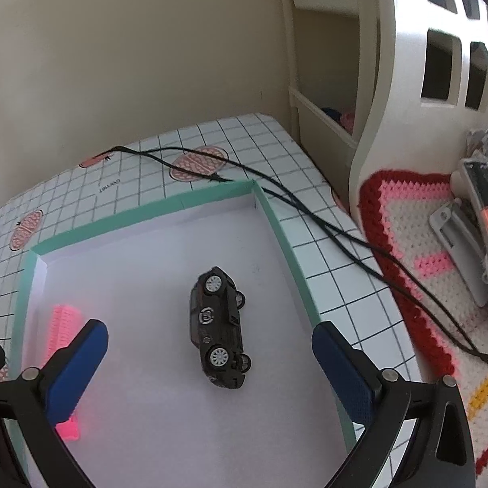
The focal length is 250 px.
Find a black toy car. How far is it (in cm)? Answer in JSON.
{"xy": [215, 298], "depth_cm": 14.0}
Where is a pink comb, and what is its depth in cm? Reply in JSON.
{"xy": [66, 318], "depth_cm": 16.1}
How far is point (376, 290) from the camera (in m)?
0.152
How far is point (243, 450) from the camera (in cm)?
11.1
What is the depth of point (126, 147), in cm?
32.8
